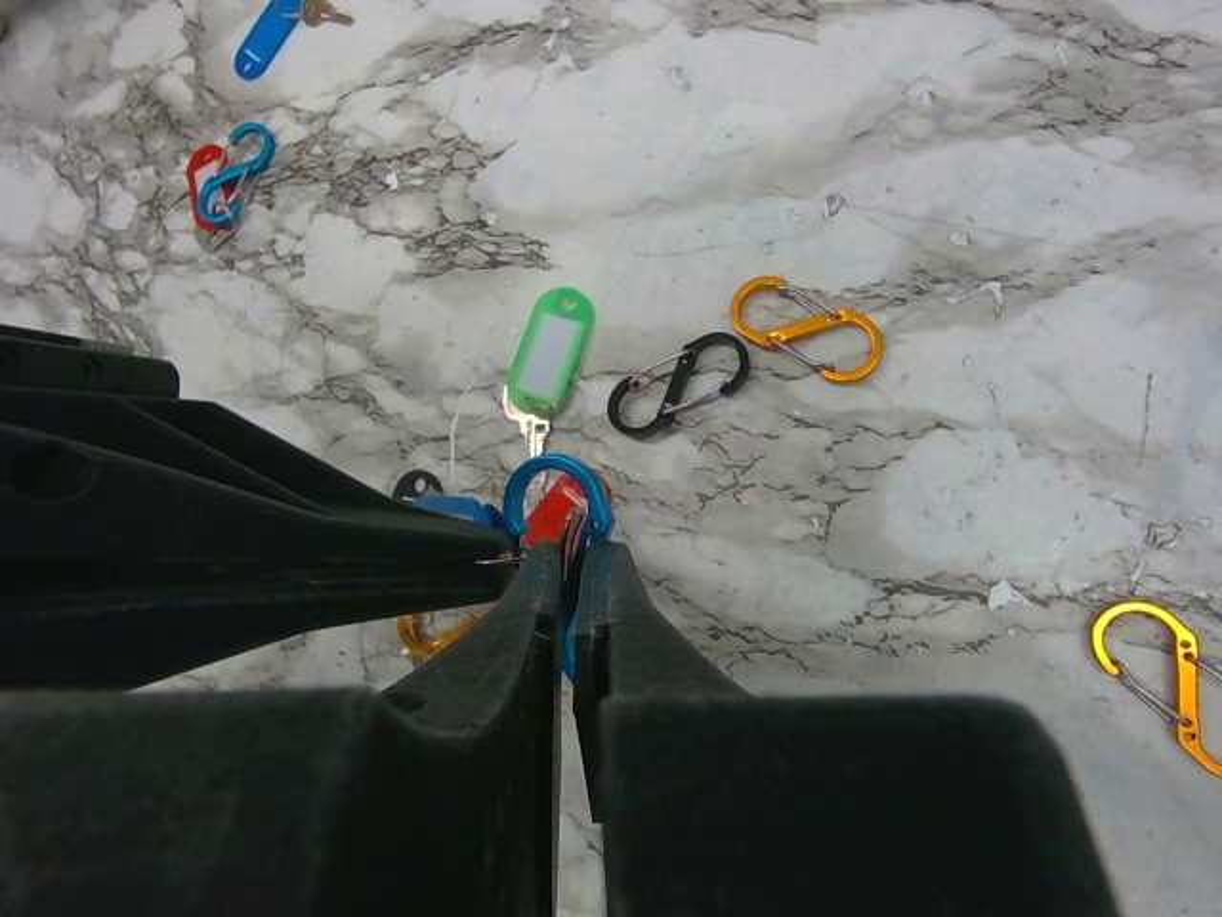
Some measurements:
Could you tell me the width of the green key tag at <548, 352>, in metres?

0.023 metres.

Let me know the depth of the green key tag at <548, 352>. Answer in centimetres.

27.1 centimetres.

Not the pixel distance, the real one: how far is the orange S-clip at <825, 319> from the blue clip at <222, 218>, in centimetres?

27.9 centimetres.

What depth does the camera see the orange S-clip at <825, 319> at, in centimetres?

23.7 centimetres.

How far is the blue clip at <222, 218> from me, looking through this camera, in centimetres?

34.5 centimetres.

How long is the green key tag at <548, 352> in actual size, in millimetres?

48 millimetres.

